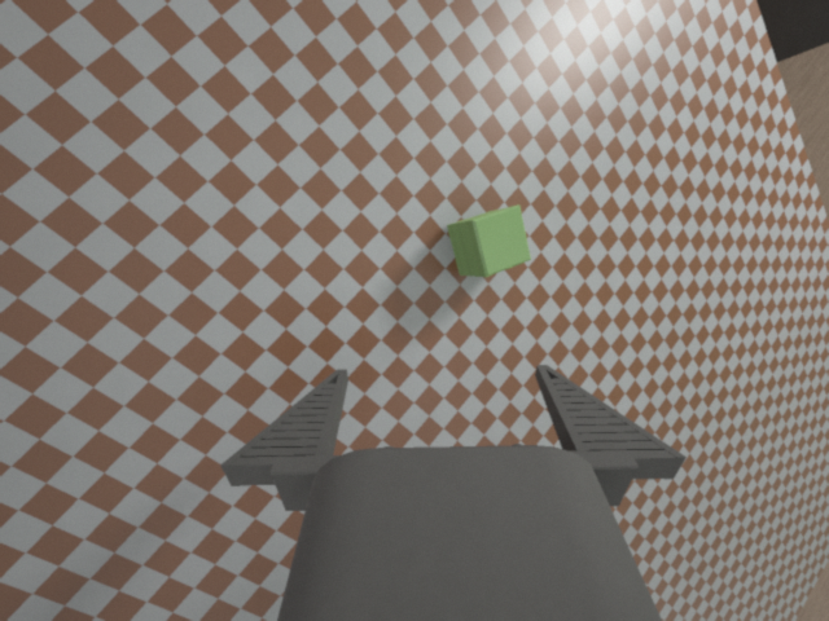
how far left-right is the cube at pixel (490, 242) relative to the hand

right by 2.5 cm

If the gripper were to line up with the surface at (402, 133), would it shift left or right?

left

Between the surface at (827, 229) and the surface at (469, 57), which sits closer to the tool tip?

the surface at (469, 57)

From the tips of the fingers, how far forward along the approach axis is the cube at pixel (490, 242)?

roughly 5.4 cm

